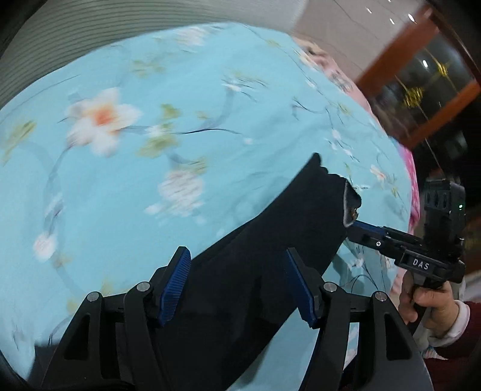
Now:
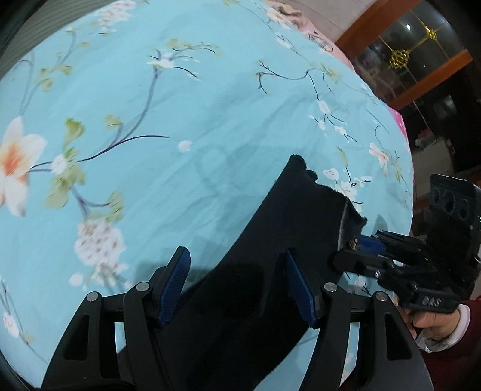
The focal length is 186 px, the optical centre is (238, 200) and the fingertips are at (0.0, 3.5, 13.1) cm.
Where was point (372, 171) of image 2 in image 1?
[371, 183]
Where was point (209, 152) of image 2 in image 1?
[263, 147]
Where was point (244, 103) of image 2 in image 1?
[283, 124]
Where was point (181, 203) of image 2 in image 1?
[244, 172]
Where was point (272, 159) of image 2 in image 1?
[300, 159]
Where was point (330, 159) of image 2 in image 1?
[338, 169]
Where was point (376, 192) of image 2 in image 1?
[373, 199]
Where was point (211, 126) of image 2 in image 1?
[264, 134]
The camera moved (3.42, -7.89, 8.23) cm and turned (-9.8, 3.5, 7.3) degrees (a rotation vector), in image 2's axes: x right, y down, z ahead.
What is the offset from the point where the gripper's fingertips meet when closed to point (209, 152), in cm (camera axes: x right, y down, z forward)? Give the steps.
Same point in image 1: (263, 147)
Lens distortion: small
With the camera's turn undone = (263, 147) rotated by (9.8, -3.5, -7.3) degrees = (243, 109)
Shift in y = 109 − 152 = -43 px
Pixels from centre = 109 − 200 = -91 px
Depth = (focal length × move down − pixels from centre × move ahead) ÷ shift = (186 × (-7.89) − (-91) × 8.23) ÷ (-43) = (-1467.54 − (-748.93)) ÷ (-43) = -718.61 ÷ (-43) = 16.7 cm
Right of the camera ≈ -2.7 cm
Down from the camera ≈ -4.5 cm
From the fingertips = (right, down, depth) − fingertips = (-2.7, -4.5, 16.7) − (0.0, 3.5, 13.1) = (-2.7, -8.0, 3.6) cm
Between the fingers? no
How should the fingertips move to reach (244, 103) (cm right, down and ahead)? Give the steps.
Same point in image 1: (283, 124)
Lens distortion: too large to triangulate
Depth by eye ≈ 18.7 cm
Right of the camera ≈ 0.7 cm
Down from the camera ≈ -10.8 cm
From the fingertips = (right, down, depth) − fingertips = (0.7, -10.8, 18.7) − (0.0, 3.5, 13.1) = (0.7, -14.3, 5.6) cm
Between the fingers? no
